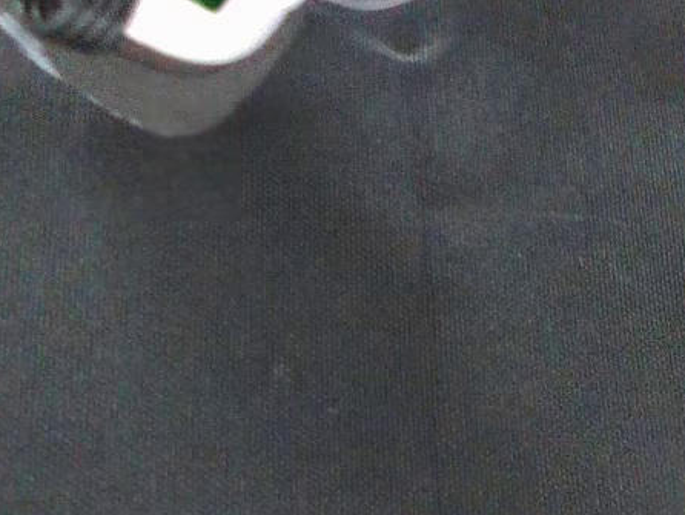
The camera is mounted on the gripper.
Along the camera's viewing axis, the table at <386, 418> is 129 mm out.
The spot at pixel <126, 200> appears at a camera distance of 133 mm.
In camera coordinates, the spot at pixel <182, 495> has a depth of 122 mm.
